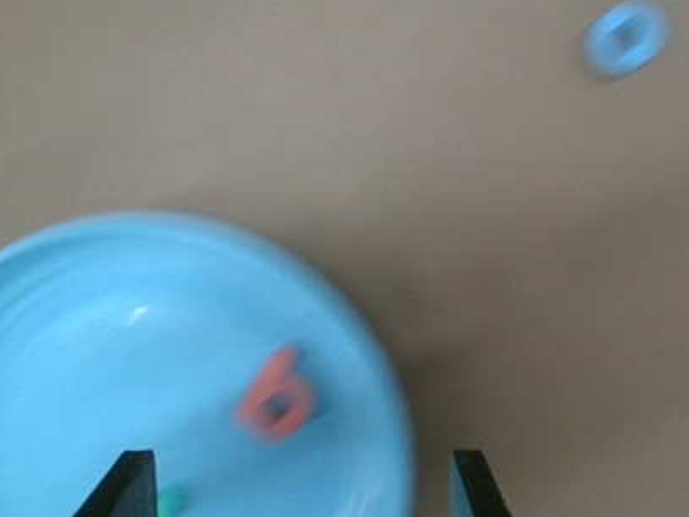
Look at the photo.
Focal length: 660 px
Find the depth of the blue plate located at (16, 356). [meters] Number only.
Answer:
0.259
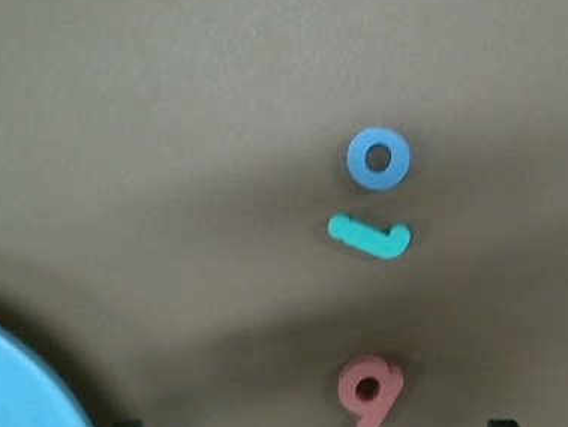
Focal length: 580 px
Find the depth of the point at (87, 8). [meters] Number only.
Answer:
0.233
